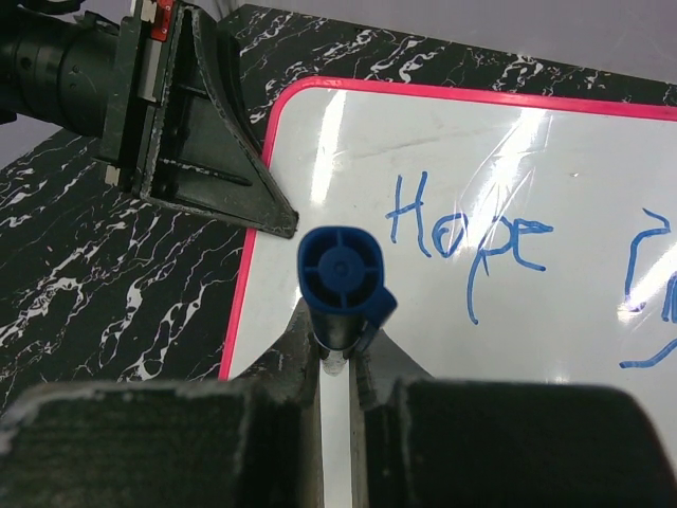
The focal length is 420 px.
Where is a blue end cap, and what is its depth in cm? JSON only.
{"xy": [341, 275], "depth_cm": 6.3}
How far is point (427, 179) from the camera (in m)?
0.22
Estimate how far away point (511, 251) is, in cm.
20.3
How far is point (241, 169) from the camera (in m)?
0.23
